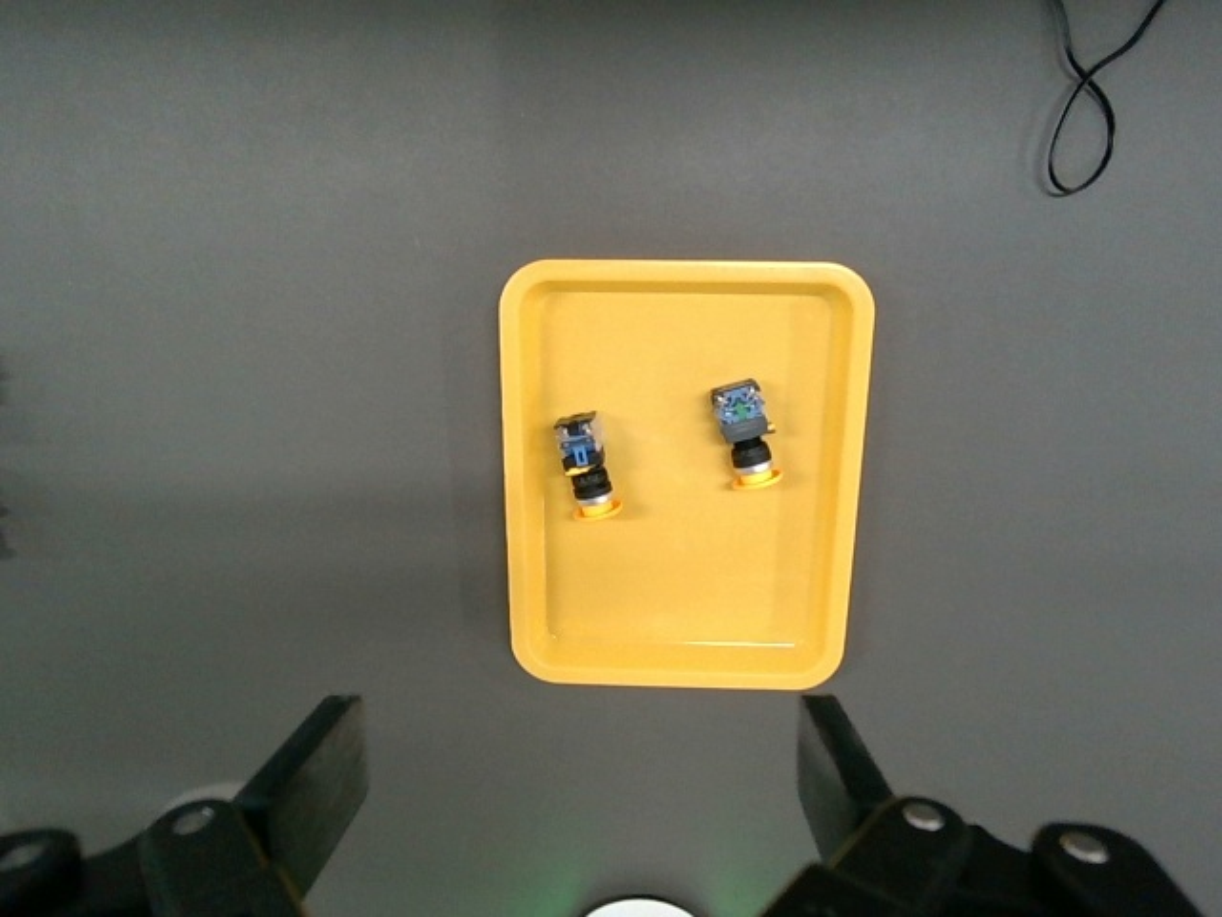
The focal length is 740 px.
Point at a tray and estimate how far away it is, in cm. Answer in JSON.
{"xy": [715, 583], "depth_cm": 60.0}
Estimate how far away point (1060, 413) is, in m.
0.550
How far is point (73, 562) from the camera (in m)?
0.629
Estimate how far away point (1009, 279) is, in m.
0.528
